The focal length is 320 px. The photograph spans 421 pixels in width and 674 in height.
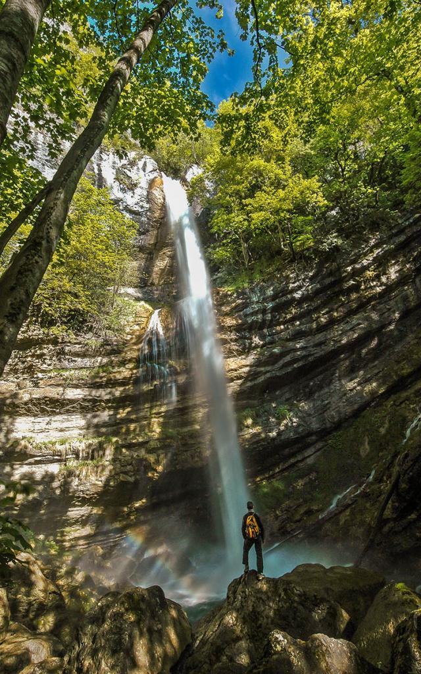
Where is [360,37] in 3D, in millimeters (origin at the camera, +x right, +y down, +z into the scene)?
(5502, -11016, 11867)

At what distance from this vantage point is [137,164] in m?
25.5

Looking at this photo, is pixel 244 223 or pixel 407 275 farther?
pixel 244 223

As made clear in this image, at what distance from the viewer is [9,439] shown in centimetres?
1138

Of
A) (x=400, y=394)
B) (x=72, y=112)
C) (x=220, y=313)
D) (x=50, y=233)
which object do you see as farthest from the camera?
(x=220, y=313)

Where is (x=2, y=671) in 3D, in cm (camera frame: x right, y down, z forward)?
(-323, 521, 502)

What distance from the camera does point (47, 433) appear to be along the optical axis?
12.0 meters

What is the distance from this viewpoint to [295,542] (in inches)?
411

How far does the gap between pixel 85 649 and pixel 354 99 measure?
1888 cm

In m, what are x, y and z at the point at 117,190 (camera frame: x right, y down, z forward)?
(-6.62, -10.41, 22.97)

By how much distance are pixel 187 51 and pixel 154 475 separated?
12.6m

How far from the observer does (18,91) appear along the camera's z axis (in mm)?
6039

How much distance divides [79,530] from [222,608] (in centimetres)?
733

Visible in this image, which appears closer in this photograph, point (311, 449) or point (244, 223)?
point (311, 449)

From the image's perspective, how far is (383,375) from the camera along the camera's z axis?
1213 cm

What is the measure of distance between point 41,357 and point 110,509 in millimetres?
6523

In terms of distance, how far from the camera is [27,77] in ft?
19.4

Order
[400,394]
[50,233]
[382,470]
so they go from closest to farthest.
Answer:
[50,233]
[382,470]
[400,394]

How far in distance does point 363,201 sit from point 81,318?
46.2 ft

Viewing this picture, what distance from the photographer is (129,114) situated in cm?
680

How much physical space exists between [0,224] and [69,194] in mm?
10391

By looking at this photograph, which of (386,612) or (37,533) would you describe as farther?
(37,533)

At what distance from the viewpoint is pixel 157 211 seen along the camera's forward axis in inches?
932
